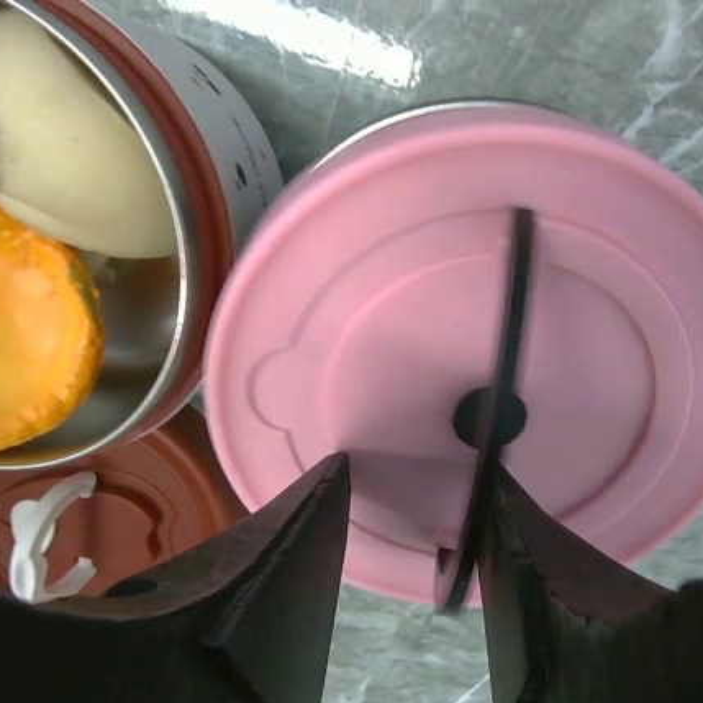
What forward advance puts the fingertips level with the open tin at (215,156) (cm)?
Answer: 5.3 centimeters.
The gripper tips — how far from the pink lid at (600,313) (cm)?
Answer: 5.5 centimeters.
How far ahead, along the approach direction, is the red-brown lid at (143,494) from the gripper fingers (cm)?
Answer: 3.9 centimeters.
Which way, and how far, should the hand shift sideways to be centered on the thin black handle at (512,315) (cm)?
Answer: 2.0 centimeters to the right.
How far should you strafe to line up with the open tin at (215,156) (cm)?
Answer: 4.5 centimeters to the left.
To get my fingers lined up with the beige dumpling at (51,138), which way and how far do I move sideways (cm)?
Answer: 6.9 centimeters to the left.
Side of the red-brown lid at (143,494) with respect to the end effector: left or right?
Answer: Left.
